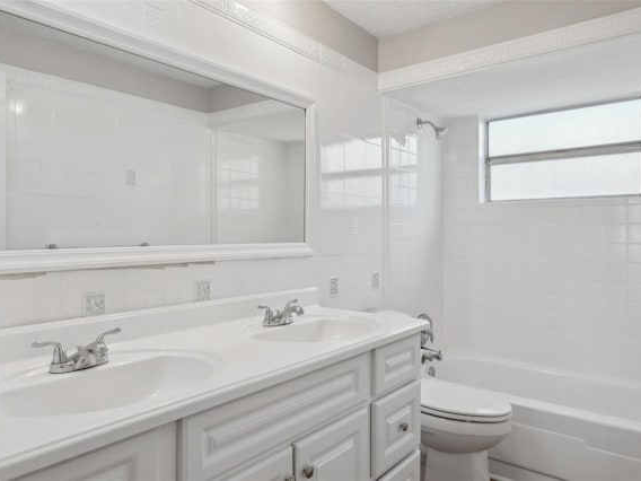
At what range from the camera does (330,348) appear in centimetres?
126

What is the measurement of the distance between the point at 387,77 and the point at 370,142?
1.40 ft

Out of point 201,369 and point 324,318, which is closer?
point 201,369

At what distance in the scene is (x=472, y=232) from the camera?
322cm

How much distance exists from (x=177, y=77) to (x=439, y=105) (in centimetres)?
189

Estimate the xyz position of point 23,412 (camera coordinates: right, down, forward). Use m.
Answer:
(-0.62, 0.36, 0.94)

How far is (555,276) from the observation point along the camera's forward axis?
113 inches

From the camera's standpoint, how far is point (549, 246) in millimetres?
2887

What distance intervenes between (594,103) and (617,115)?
161 mm

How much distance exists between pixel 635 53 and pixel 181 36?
80.6 inches

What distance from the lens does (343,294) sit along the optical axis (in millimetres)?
2338

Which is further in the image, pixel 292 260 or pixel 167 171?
pixel 292 260

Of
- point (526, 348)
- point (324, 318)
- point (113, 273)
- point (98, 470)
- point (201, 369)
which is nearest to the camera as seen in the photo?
point (98, 470)

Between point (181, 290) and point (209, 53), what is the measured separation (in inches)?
35.2

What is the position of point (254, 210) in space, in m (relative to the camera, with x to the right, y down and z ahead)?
(-0.28, -0.13, 1.86)

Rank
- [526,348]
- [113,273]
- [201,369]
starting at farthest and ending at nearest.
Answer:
[526,348] > [113,273] > [201,369]

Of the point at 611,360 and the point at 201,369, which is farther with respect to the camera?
the point at 611,360

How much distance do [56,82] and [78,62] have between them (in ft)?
0.32

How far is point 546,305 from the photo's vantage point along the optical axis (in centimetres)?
290

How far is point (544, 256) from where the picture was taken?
2.91 m

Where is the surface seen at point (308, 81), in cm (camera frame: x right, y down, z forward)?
(-6, -77, 213)

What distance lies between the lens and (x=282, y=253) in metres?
1.96

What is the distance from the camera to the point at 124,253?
139cm
